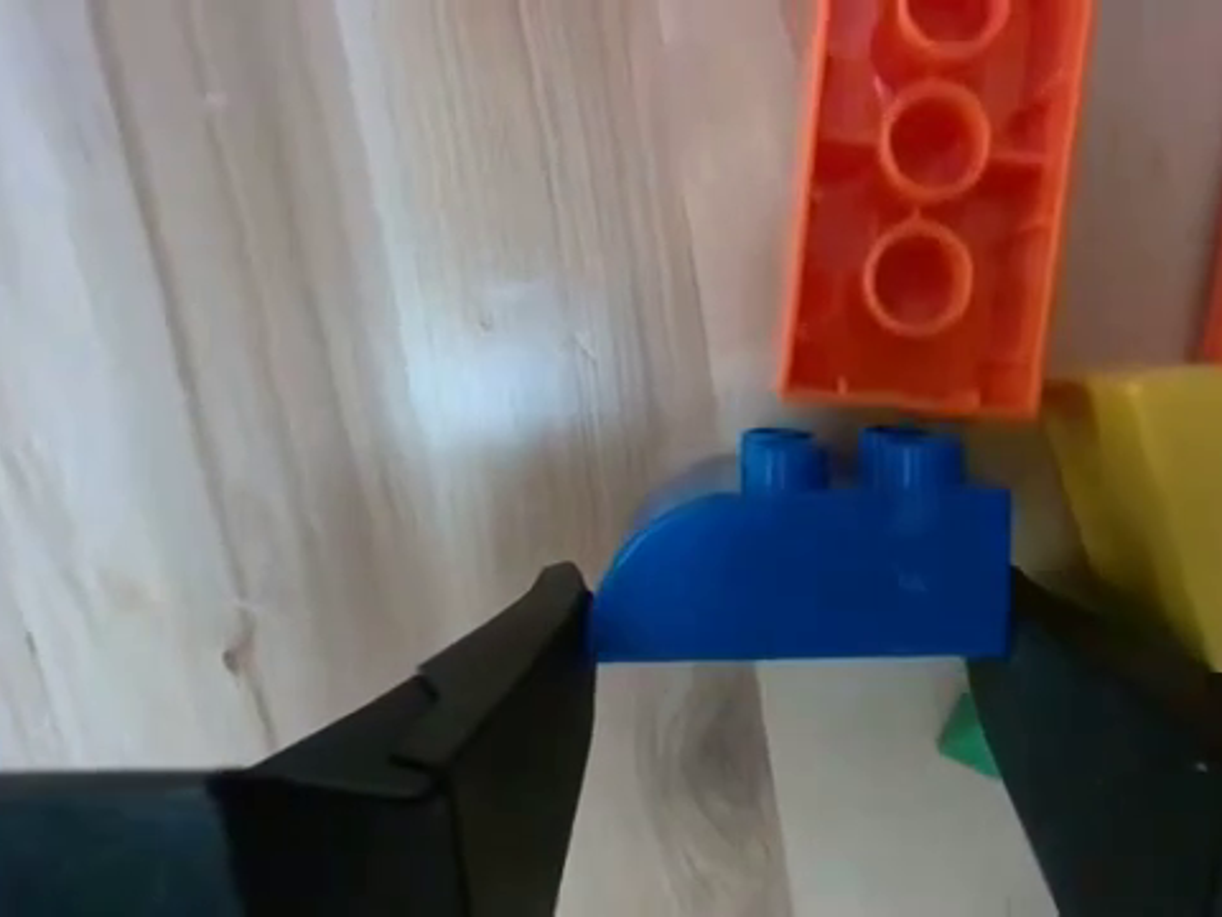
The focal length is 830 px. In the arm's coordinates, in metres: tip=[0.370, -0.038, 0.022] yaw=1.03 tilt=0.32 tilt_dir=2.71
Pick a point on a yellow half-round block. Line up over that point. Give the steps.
Yellow half-round block: pixel (1195, 454)
Spot straight below the gripper: (778, 608)
Gap right in the image ≈ 0.046 m
Gap up in the image ≈ 0.020 m
Image right, in the arm's axes = (cos(yaw), sin(yaw)) = (cos(1.03), sin(1.03)) = (0.515, 0.857)
Image up, in the arm's axes = (-sin(yaw), cos(yaw)) = (-0.857, 0.515)
Move = gap right × image right + gap up × image up = 0.046 × (0.515, 0.857) + 0.020 × (-0.857, 0.515) = (0.007, 0.050) m
New position = tip + move = (0.370, -0.038) + (0.007, 0.050) = (0.377, 0.012) m
Distance to move = √(0.007² + 0.050²) = 0.050 m
Lined up to begin with (within 0.02 m)? 0.050 ≥ 0.02, so no
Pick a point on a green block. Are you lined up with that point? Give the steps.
Green block: pixel (958, 742)
Spot straight below the gripper: (778, 608)
Gap right in the image ≈ 0.027 m
Gap up in the image ≈ -0.024 m
Image right, in the arm's axes = (cos(yaw), sin(yaw)) = (cos(1.03), sin(1.03)) = (0.515, 0.857)
Image up, in the arm's axes = (-sin(yaw), cos(yaw)) = (-0.857, 0.515)
Move = gap right × image right + gap up × image up = 0.027 × (0.515, 0.857) + (-0.024) × (-0.857, 0.515) = (0.034, 0.011) m
New position = tip + move = (0.370, -0.038) + (0.034, 0.011) = (0.404, -0.027) m
Distance to move = √(0.034² + 0.011²) = 0.036 m
Lined up (within 0.02 m)? 0.036 ≥ 0.02, so no
